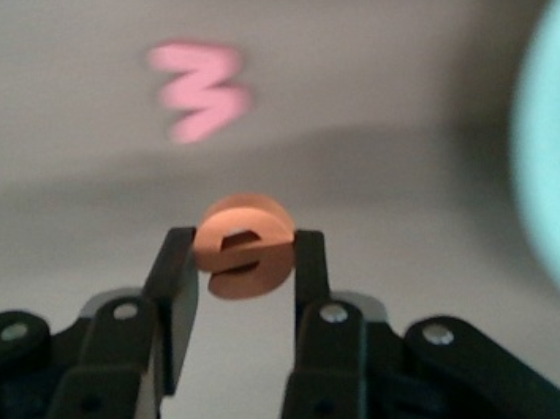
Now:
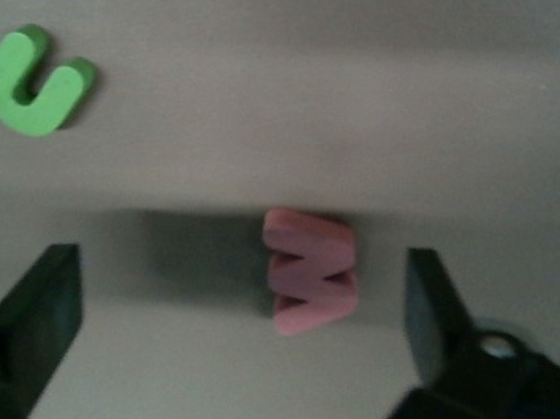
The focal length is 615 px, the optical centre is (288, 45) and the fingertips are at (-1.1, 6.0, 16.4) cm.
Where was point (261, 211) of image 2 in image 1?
[149, 45]
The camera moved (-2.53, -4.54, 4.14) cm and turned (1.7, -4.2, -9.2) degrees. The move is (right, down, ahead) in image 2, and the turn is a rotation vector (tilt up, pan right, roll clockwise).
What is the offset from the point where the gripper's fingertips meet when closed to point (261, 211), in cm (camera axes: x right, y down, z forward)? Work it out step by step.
Match in image 1: (149, 45)
Lens distortion: small
Corrected for the turn = (149, 45) rotated by (-1.7, 4.2, 9.2) degrees = (196, 45)
Shift in y = 45 - 211 = -166 px
Pixels from centre = 45 - 45 = 0 px
Depth = (focal length · move down - pixels from centre · move ahead) / shift = (615 · (-4.54) - 0 · 4.14) / (-166) = (-2792.1 - 0) / (-166) = -2792.1 / (-166) = 16.8 cm
Right of the camera = (x - centre x) · depth / focal length = (261 - 288) · 16.8 / 615 = -0.7 cm
Down from the camera = (y - centre y) · depth / focal length = (211 - 45) · 16.8 / 615 = 4.5 cm
From the fingertips = (right, down, depth) - fingertips = (-0.7, 4.5, 16.8) - (-1.1, 6.0, 16.4) = (0.4, -1.5, 0.4) cm
Between the fingers? maybe
